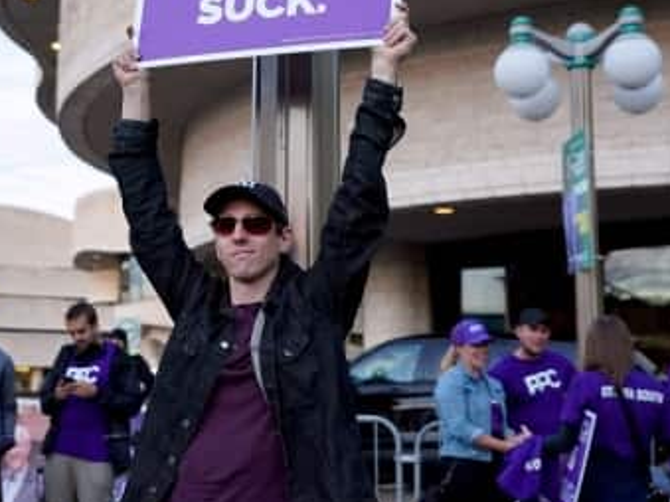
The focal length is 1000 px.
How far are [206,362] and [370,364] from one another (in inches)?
438

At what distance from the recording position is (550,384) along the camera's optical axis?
7.02 meters

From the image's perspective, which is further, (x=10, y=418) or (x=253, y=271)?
(x=10, y=418)

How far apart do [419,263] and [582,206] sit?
1186 cm

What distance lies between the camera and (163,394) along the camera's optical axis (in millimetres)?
2692

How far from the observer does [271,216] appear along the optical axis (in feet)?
9.01

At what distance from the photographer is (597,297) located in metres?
7.67

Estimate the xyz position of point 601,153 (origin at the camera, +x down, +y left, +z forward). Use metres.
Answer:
(-1.43, -3.88, 14.88)

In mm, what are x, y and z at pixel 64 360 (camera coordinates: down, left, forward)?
(792, 1954, 7154)

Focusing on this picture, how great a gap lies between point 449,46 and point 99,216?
37.9 metres

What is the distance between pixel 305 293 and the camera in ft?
8.85

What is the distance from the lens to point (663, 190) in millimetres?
15229

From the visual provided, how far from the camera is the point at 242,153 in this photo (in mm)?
19150

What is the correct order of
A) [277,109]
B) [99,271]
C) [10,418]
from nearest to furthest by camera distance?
[277,109]
[10,418]
[99,271]

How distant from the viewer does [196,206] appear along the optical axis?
71.7ft

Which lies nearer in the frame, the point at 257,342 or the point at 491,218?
the point at 257,342

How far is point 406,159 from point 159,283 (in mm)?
13843

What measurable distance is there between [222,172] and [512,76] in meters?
12.1

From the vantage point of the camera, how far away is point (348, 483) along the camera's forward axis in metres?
2.53

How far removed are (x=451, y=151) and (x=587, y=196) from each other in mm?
8660

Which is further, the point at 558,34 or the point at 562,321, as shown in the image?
the point at 562,321

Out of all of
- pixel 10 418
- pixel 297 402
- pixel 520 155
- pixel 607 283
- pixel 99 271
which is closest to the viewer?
pixel 297 402

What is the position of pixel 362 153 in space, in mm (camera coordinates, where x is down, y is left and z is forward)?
(-267, -74, 2741)
